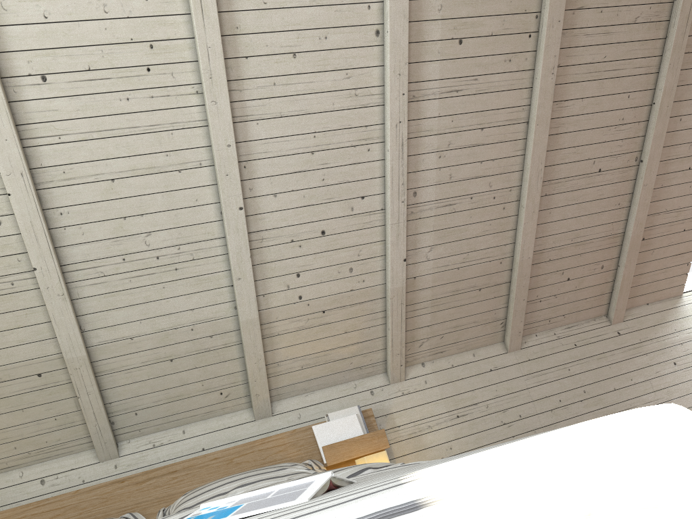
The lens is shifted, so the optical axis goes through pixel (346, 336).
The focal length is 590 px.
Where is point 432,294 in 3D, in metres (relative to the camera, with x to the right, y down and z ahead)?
(0.36, -0.17, 2.49)

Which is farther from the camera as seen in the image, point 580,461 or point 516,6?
point 516,6

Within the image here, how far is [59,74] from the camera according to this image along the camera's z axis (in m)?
1.65

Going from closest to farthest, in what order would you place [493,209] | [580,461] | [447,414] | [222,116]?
[580,461]
[222,116]
[493,209]
[447,414]

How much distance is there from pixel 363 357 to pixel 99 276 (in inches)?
42.7

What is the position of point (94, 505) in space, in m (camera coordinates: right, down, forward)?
(-0.89, 0.59, 2.10)

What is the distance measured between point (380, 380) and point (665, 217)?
155 cm

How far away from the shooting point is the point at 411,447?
252 centimetres

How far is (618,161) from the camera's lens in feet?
8.25

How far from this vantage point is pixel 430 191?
225 cm

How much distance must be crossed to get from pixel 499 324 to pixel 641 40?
1.24 meters

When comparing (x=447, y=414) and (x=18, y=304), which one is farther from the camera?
(x=447, y=414)

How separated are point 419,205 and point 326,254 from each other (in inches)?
16.0

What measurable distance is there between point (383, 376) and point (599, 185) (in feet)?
4.04

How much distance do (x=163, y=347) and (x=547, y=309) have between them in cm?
173

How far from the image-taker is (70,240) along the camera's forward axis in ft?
6.11

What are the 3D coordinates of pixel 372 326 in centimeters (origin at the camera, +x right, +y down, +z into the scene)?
(11, -4, 245)

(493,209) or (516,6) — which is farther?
(493,209)

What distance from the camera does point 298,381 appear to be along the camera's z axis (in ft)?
8.03

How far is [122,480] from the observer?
7.02 feet

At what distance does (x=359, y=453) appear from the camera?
2276 mm

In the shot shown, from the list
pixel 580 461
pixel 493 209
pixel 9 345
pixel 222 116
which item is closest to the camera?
pixel 580 461

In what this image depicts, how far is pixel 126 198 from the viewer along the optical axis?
186 cm
